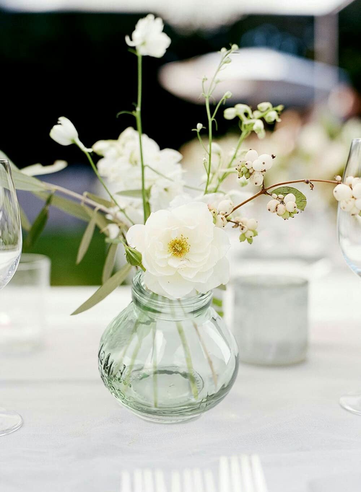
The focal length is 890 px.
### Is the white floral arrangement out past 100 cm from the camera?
no

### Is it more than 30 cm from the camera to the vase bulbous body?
yes

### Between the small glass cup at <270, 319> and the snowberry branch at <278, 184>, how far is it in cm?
18.8 cm

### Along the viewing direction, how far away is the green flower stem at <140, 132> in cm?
61.1 cm

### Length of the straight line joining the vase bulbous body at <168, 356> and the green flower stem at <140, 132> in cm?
15.4 cm

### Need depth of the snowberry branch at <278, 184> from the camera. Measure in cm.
56.2 cm

